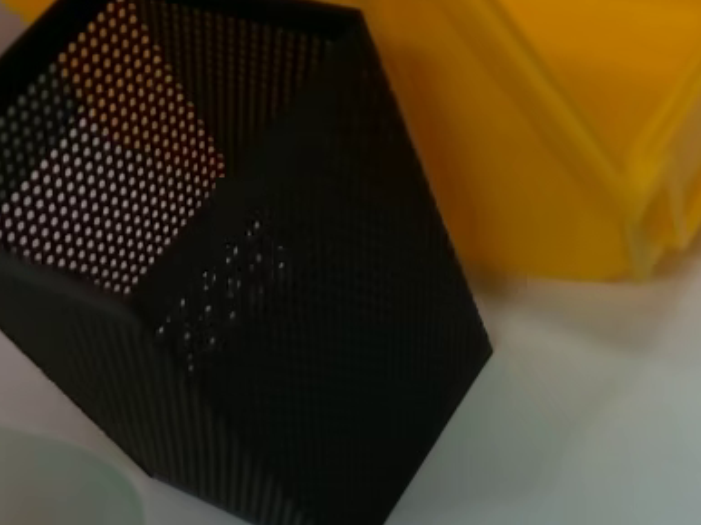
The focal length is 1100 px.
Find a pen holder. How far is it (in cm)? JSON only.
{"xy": [198, 285], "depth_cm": 18.9}
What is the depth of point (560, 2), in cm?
35.6
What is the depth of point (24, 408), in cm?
31.9
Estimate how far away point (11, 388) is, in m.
0.33
